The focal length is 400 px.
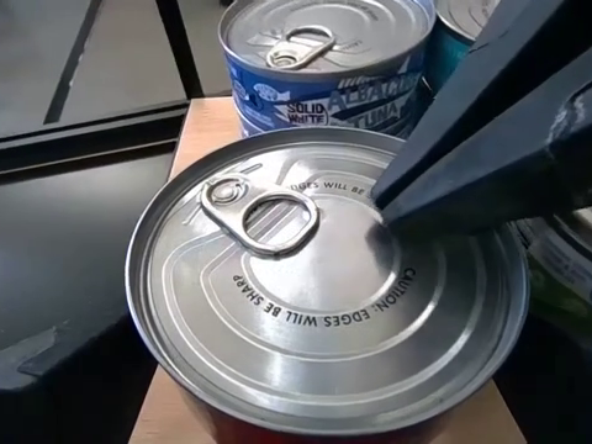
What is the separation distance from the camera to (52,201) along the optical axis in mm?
259

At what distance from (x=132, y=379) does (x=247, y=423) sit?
0.097 feet

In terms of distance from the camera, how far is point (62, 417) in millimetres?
61

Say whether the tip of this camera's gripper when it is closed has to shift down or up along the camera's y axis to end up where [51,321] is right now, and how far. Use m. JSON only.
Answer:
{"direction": "down", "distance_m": 0.032}

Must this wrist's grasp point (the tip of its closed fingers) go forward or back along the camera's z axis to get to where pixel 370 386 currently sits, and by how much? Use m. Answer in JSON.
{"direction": "back", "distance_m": 0.034}

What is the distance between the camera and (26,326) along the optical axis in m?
0.204

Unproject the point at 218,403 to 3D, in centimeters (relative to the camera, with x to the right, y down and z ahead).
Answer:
(-1.4, 3.3, 7.2)

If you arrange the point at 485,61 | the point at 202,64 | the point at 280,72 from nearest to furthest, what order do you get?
the point at 485,61, the point at 280,72, the point at 202,64

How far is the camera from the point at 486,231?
0.094 m

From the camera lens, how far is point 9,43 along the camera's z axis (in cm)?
226.8

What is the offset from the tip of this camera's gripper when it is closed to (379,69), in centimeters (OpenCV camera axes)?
(2.7, -8.1, 5.2)

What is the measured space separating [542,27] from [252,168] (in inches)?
2.81

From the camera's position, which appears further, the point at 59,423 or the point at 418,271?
the point at 418,271

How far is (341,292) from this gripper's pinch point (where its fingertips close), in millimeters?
24

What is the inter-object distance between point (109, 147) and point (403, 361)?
272 mm

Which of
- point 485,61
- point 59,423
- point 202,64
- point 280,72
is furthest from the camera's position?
point 202,64

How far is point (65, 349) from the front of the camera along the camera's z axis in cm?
6.4

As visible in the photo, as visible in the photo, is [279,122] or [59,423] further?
[279,122]

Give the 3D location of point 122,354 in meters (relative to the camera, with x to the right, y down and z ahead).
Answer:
(-0.035, 0.027, 0.079)

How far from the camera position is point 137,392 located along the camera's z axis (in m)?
0.086

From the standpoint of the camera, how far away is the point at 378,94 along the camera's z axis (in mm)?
170

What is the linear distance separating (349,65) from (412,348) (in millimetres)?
121

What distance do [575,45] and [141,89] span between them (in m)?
2.039

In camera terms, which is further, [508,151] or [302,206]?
[302,206]

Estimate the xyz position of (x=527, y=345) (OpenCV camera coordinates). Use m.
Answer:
(0.048, 0.026, 0.084)

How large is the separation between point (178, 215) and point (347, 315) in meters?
0.048

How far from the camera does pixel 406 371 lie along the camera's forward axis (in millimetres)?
77
